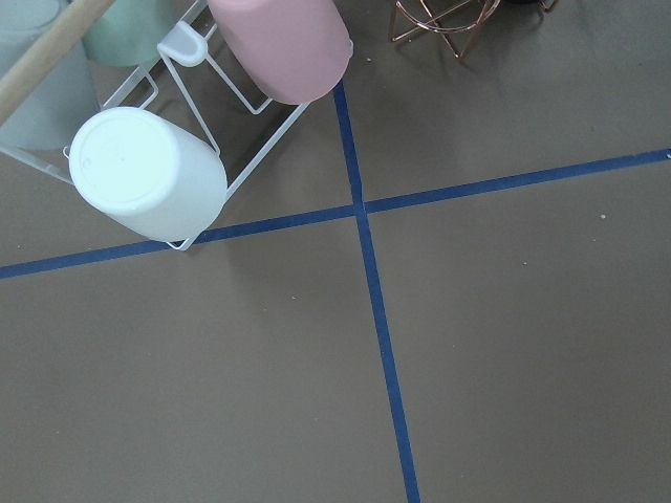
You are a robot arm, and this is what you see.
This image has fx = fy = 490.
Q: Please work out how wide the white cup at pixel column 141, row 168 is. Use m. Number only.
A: 0.06
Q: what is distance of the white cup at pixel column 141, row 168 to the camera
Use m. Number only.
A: 0.26
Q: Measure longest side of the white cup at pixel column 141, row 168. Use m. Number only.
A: 0.10
